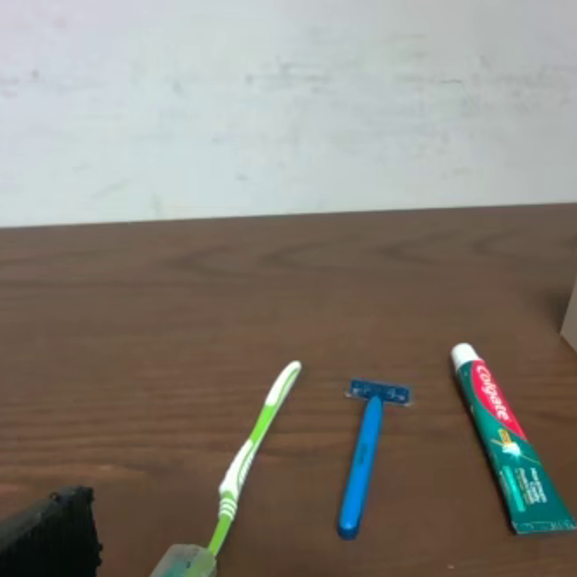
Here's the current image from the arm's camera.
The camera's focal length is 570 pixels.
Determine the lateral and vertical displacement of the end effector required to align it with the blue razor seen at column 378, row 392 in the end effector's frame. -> Right: 1.5 centimetres / down: 13.5 centimetres.
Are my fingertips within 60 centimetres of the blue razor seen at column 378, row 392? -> Yes.
